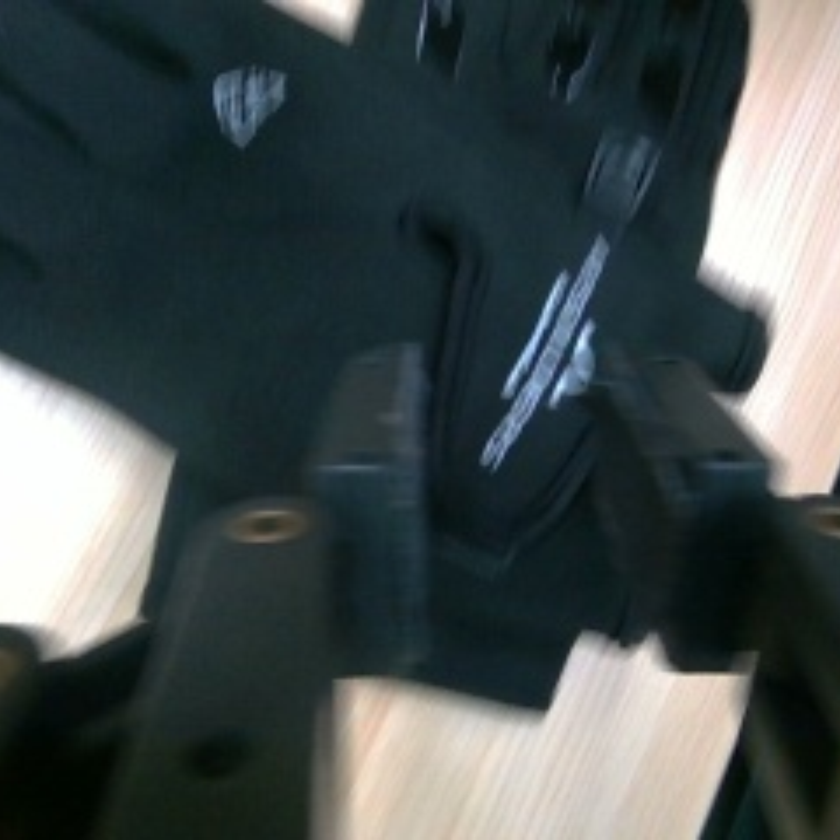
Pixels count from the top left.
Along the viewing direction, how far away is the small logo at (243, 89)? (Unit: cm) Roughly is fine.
16 cm from the camera.

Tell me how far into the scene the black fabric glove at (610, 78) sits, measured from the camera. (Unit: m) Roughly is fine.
Estimated at 0.18 m.

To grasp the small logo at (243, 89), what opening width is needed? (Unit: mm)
I'd put it at 13 mm.

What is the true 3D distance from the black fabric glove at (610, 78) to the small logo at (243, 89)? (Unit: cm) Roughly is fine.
Just about 8 cm.

